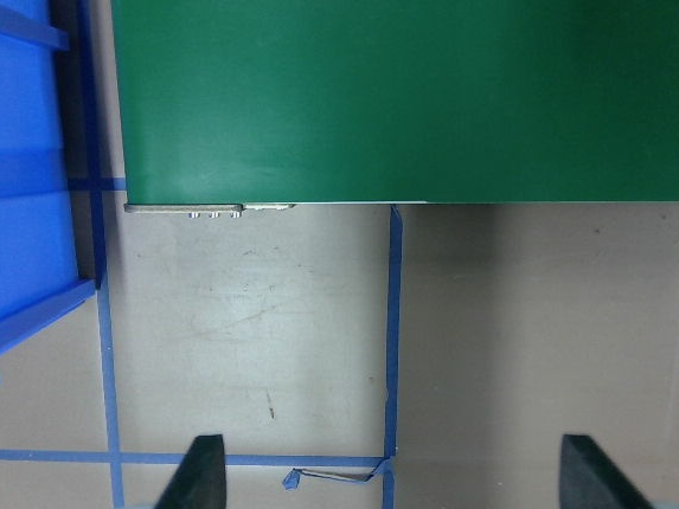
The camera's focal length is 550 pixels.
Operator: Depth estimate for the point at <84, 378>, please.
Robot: 47.2 centimeters or so.
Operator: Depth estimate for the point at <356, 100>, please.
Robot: 35.2 centimeters or so.
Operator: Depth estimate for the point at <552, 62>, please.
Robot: 34.4 centimeters or so.
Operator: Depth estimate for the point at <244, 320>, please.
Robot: 45.7 centimeters or so.
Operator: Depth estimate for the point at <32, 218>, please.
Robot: 38.5 centimeters or so.
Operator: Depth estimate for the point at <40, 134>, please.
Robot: 39.6 centimeters or so.
